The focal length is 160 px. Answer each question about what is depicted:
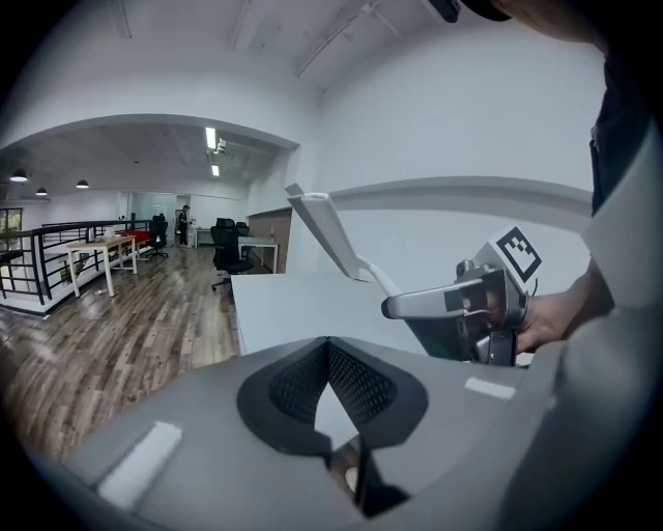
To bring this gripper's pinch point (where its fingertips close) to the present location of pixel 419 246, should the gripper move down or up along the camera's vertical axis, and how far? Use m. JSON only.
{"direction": "up", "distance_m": 0.171}

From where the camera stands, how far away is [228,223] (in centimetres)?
237.9

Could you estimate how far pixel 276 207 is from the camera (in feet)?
9.813

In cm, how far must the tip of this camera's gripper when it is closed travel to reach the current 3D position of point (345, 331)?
47.6

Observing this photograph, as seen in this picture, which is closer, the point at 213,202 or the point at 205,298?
the point at 205,298

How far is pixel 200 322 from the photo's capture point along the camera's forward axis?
55.07 inches

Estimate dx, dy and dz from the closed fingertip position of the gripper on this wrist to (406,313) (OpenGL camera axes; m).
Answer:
(0.070, 0.004, -0.032)

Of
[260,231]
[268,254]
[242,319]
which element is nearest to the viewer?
[242,319]

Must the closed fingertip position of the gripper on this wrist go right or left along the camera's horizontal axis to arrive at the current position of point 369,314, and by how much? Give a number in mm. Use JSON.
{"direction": "right", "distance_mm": 182}

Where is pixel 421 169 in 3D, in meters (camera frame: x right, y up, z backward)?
(0.568, 0.574, -0.790)

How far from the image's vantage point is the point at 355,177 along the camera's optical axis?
1224 millimetres

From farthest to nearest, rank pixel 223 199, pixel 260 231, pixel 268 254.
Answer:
pixel 223 199, pixel 260 231, pixel 268 254

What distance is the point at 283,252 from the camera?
2.942 m

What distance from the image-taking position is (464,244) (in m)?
0.743

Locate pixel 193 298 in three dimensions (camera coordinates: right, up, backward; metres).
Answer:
(-1.913, -0.490, -1.806)

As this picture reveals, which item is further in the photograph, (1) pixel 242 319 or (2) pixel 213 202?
(2) pixel 213 202

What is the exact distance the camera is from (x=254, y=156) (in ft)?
11.683

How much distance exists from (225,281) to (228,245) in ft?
1.989

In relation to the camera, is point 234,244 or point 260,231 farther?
point 260,231

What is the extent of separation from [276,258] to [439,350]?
318.7 cm

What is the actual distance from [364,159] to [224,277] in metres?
3.132

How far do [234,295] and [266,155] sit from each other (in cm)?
418.5

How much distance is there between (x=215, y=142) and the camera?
8.237 ft

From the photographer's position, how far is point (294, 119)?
5.019ft

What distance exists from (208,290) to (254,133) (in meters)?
2.314

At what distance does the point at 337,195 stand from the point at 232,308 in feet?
6.208

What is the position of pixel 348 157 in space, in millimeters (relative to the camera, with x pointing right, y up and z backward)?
(194, 995, -1294)
